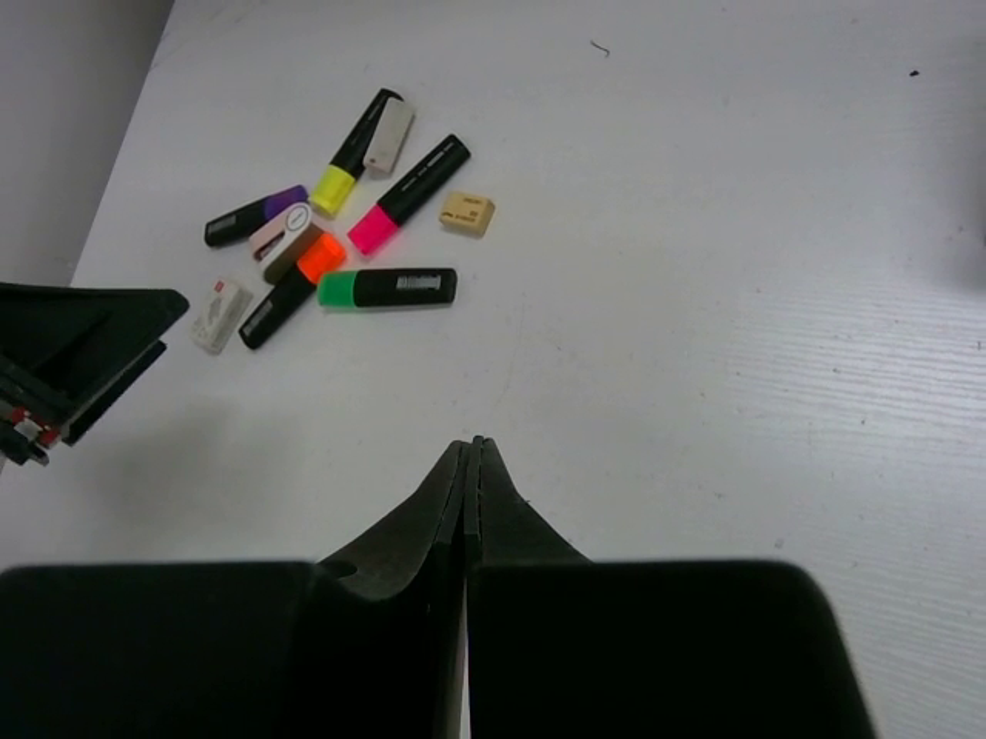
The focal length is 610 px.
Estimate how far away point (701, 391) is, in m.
0.325
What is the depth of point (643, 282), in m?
0.354
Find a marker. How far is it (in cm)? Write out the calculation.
Location: (412, 191)
Endpoints: (356, 247), (461, 142)
Size in pixels = √((461 − 356)² + (247 − 142)²) = 148 px
True size ≈ 10.3 cm
Distance from the camera = focal length × true size ÷ size in pixels = 610 × 10.3 ÷ 148 = 42.5 cm
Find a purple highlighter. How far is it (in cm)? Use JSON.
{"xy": [227, 230], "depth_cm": 49.7}
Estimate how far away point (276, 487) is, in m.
0.428
